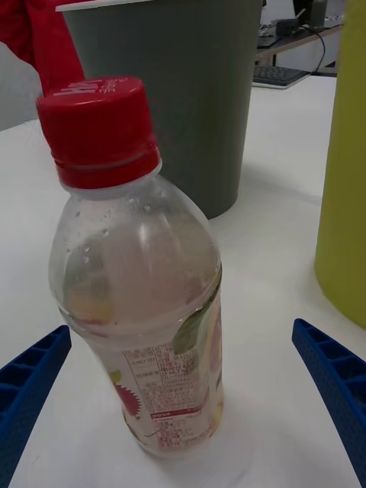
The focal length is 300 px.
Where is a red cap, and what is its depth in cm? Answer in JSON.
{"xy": [104, 133], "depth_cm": 7.6}
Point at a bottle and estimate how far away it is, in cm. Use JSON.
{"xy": [126, 260], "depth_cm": 9.2}
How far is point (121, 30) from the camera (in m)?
0.237
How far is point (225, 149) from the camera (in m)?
0.335
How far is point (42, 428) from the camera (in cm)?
21.2
